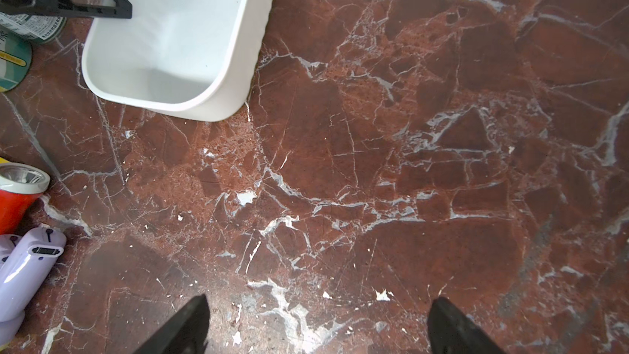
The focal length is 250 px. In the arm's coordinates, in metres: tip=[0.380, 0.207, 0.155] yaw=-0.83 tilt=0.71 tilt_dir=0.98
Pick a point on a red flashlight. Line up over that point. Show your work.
Red flashlight: at (16, 183)
Where the gripper would land: (348, 258)
Gap right in the picture: about -0.358 m
Gap up in the picture: about 0.067 m
Picture right, in the arm's axes = (cos(yaw), sin(yaw)) = (cos(-0.83), sin(-0.83)) = (0.675, -0.738)
Picture up, in the arm's axes = (-sin(yaw), cos(yaw)) = (0.738, 0.675)
Move = gap right * picture right + gap up * picture up = -0.358 * (0.675, -0.738) + 0.067 * (0.738, 0.675) = (-0.192, 0.309) m
New position = tip + move = (0.380, 0.207) + (-0.192, 0.309) = (0.188, 0.516) m
Distance to move = sqrt((-0.192)^2 + 0.309^2) = 0.364 m
Lined up before the move (within 0.02 m)? 0.364 >= 0.02, so no
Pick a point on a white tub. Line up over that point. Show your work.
White tub: at (171, 61)
Where the gripper would land: (348, 258)
Gap right in the picture: about -0.210 m
Gap up in the picture: about 0.209 m
Picture right, in the arm's axes = (cos(yaw), sin(yaw)) = (cos(-0.83), sin(-0.83)) = (0.675, -0.738)
Picture up, in the arm's axes = (-sin(yaw), cos(yaw)) = (0.738, 0.675)
Move = gap right * picture right + gap up * picture up = -0.210 * (0.675, -0.738) + 0.209 * (0.738, 0.675) = (0.012, 0.296) m
New position = tip + move = (0.380, 0.207) + (0.012, 0.296) = (0.392, 0.503) m
Distance to move = sqrt(0.012^2 + 0.296^2) = 0.296 m
Lined up before the move (within 0.02 m)? 0.296 >= 0.02, so no
